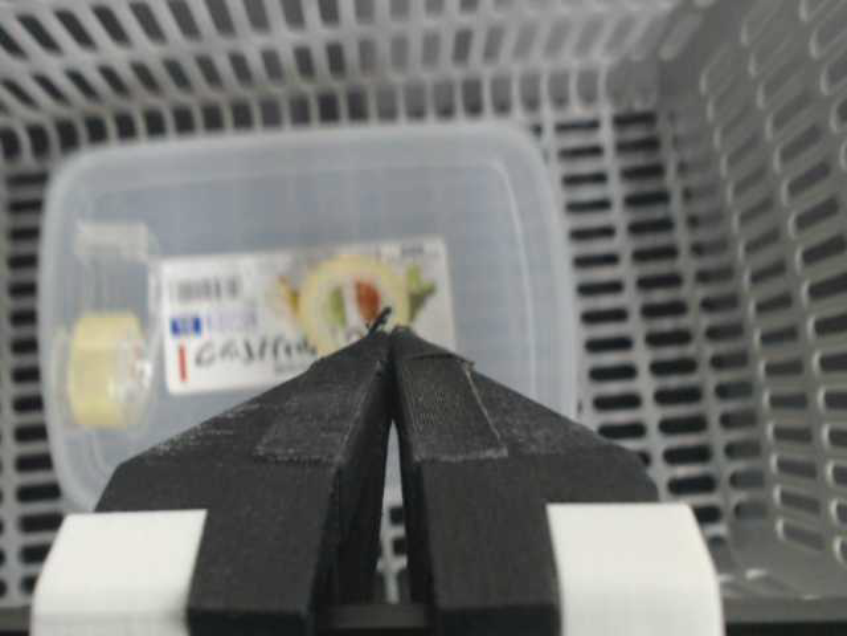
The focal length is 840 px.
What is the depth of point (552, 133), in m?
0.424
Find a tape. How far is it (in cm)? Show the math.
Pixel: (103, 367)
Edge pixels: (107, 312), (107, 427)
Size in the image = 427 - 312 = 115 px
Actual size: about 4.2 cm
Depth = focal length * actual size / size in the image = 840 * 4.2 / 115 = 30.7 cm
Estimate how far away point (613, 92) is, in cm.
42.5
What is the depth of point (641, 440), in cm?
39.7
